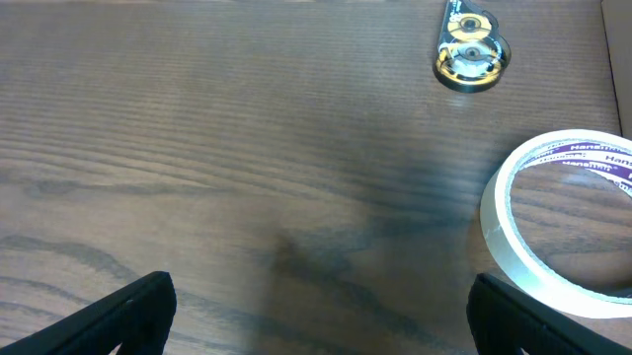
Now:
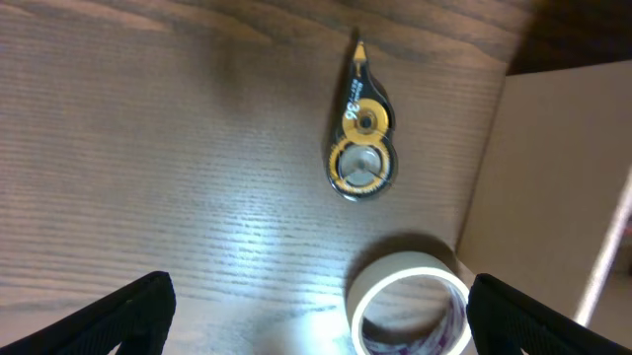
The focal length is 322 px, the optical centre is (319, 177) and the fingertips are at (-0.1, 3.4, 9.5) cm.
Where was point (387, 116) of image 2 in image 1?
[489, 20]
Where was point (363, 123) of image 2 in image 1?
[467, 24]
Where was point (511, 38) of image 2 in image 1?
out of view
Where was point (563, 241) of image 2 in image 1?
out of view
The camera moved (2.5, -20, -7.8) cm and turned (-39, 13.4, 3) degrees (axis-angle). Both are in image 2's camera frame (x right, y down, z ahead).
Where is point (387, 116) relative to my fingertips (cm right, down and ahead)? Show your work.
In image 1: (489, 20)
Lens distortion: small
Without the rotation = (489, 20) rotated by (39, -13.4, -3) degrees = (493, -445)
Disparity in y = -445 − 116 = -561 px
Pixels from centre = -445 − 177 = -622 px
Depth = (focal length × move down − pixels from centre × move ahead) ÷ disparity = (322 × (-20) − (-622) × (-7.8)) ÷ (-561) = (-6440 − 4851.6) ÷ (-561) = -11291.6 ÷ (-561) = 20.1 cm
Right of the camera = (x − centre x) × depth ÷ focal length = (387 − 319) × 20.1 ÷ 322 = 4.2 cm
Down from the camera = (y − centre y) × depth ÷ focal length = (116 − 177) × 20.1 ÷ 322 = -3.8 cm
From the fingertips = (right, down, depth) − fingertips = (4.2, -3.8, 20.1) − (-0.1, 3.4, 9.5) = (4.3, -7.2, 10.6) cm
Between the fingers? no
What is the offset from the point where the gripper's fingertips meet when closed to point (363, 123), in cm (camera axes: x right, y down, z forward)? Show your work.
In image 1: (467, 24)
Lens distortion: small
Without the rotation = (467, 24) rotated by (39, -13.4, -3) degrees = (455, -441)
Disparity in y = -441 − 123 = -564 px
Pixels from centre = -441 − 177 = -618 px
Depth = (focal length × move down − pixels from centre × move ahead) ÷ disparity = (322 × (-20) − (-618) × (-7.8)) ÷ (-564) = (-6440 − 4820.4) ÷ (-564) = -11260.4 ÷ (-564) = 20.0 cm
Right of the camera = (x − centre x) × depth ÷ focal length = (363 − 319) × 20.0 ÷ 322 = 2.7 cm
Down from the camera = (y − centre y) × depth ÷ focal length = (123 − 177) × 20.0 ÷ 322 = -3.4 cm
From the fingertips = (right, down, depth) − fingertips = (2.7, -3.4, 20.0) − (-0.1, 3.4, 9.5) = (2.8, -6.8, 10.5) cm
Between the fingers? no
